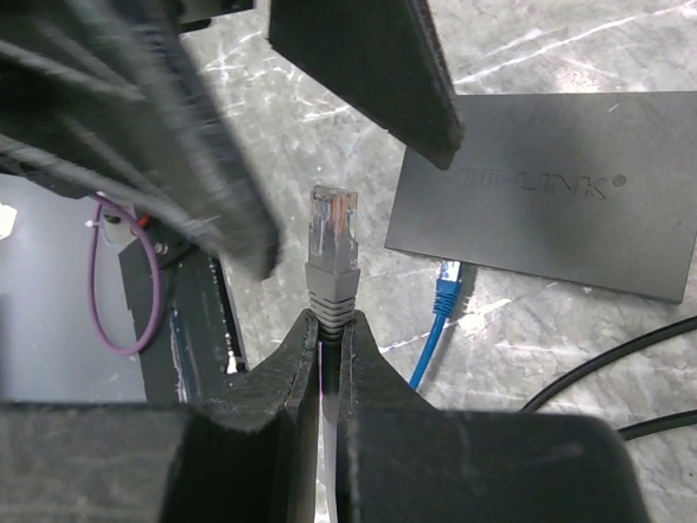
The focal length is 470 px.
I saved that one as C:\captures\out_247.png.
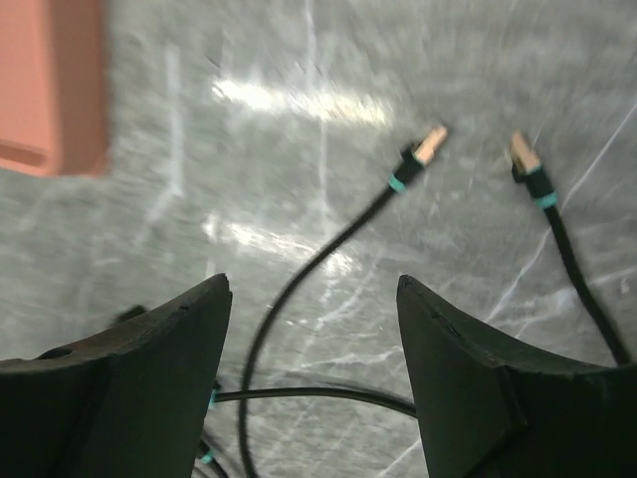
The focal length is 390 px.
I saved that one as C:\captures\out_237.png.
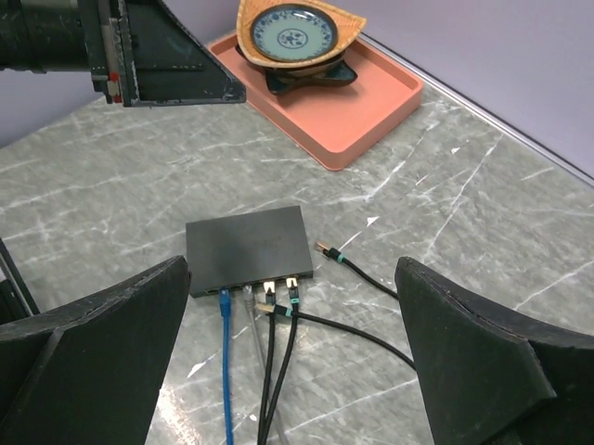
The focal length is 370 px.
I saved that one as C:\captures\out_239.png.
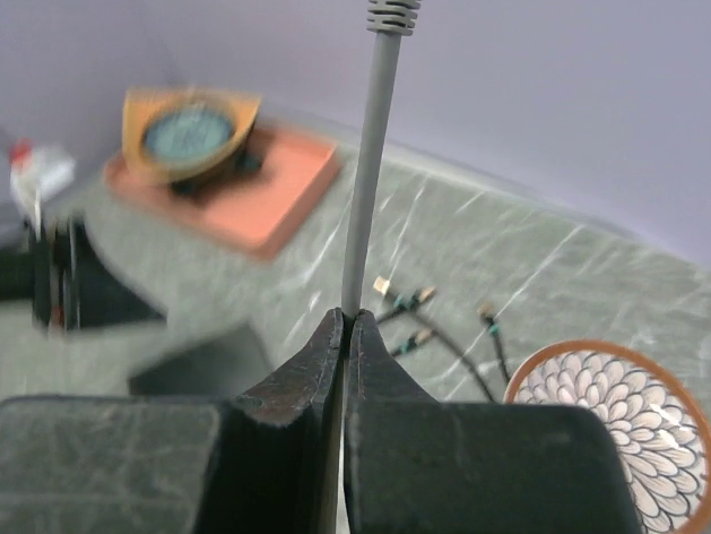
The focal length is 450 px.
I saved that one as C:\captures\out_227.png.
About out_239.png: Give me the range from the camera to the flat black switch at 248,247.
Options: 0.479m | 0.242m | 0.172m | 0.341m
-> 0.479m
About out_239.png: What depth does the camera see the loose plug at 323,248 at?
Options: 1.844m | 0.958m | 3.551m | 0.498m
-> 0.498m
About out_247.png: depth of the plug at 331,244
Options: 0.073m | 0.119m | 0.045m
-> 0.119m
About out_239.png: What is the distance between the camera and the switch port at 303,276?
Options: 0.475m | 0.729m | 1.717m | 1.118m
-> 0.475m
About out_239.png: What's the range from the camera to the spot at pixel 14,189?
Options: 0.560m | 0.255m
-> 0.560m
